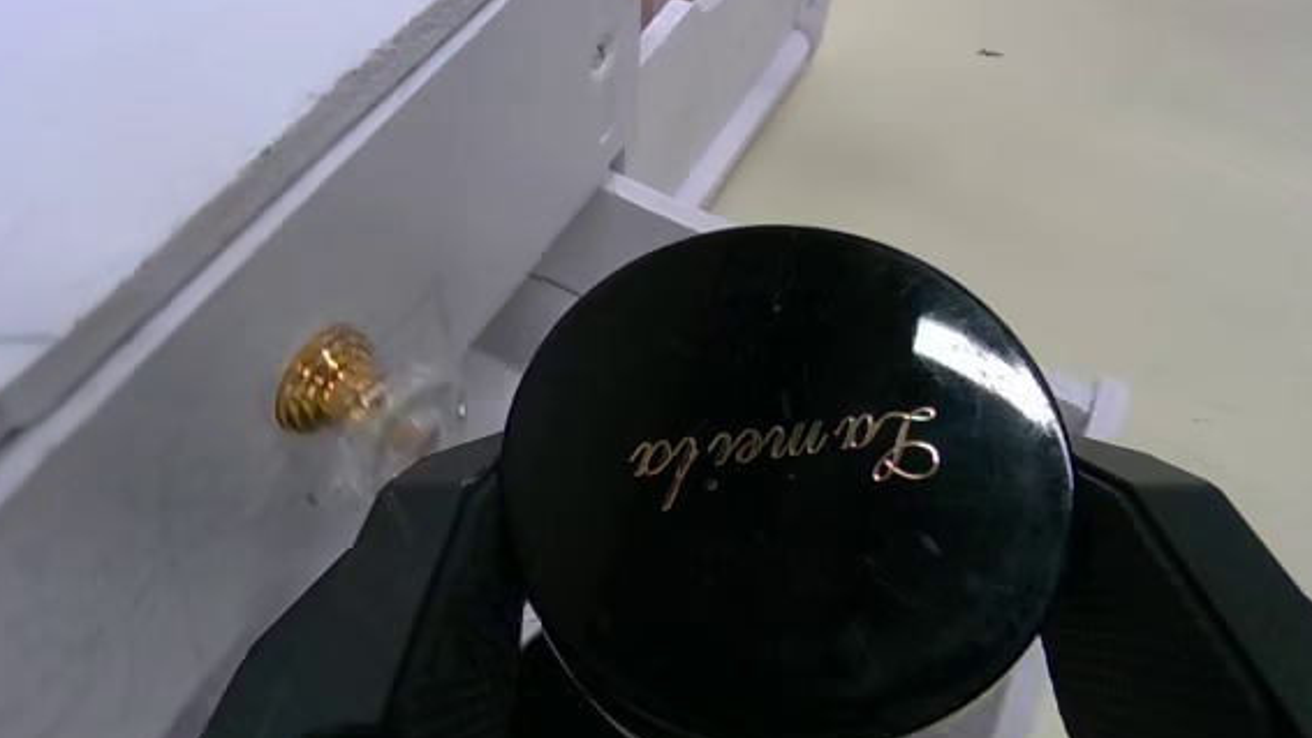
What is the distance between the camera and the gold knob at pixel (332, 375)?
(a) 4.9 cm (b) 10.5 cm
(b) 10.5 cm
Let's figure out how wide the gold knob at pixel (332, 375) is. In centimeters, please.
1.4 cm.
